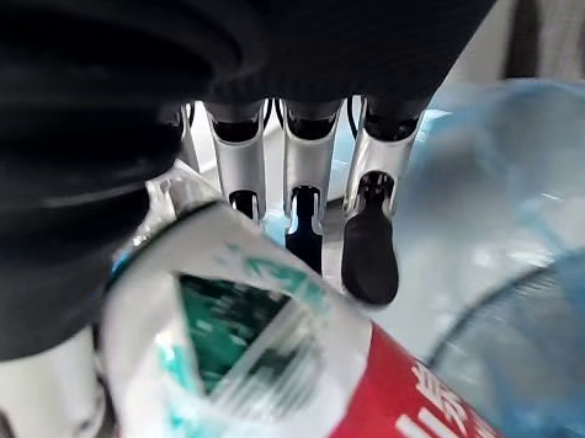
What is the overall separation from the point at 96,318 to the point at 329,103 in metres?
0.082

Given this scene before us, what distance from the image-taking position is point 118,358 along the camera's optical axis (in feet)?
0.233

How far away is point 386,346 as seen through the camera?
0.273 feet

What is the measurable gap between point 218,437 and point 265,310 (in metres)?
0.024

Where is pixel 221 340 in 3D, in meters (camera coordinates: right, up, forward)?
(-0.014, -0.024, 0.072)

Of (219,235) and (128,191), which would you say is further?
(219,235)

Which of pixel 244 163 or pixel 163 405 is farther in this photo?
pixel 244 163

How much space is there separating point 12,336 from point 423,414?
0.250 ft

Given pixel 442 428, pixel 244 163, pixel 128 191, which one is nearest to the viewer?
pixel 128 191

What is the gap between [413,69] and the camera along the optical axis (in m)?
0.077

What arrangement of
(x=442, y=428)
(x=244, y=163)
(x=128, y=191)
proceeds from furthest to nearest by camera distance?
(x=244, y=163) > (x=442, y=428) > (x=128, y=191)

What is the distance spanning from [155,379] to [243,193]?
0.299 feet

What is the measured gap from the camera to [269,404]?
0.224 ft

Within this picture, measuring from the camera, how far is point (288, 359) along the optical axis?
7.2 cm

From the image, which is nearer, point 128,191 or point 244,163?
point 128,191

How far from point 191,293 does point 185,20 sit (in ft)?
0.161

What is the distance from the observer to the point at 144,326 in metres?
0.072

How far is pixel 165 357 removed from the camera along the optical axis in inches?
2.76

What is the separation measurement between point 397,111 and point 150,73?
0.080 meters

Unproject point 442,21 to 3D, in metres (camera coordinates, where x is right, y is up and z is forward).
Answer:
(0.026, 0.034, 0.066)

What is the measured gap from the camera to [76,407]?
0.067m

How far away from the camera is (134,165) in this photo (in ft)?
0.177

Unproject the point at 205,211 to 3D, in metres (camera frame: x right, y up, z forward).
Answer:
(-0.021, 0.002, 0.088)
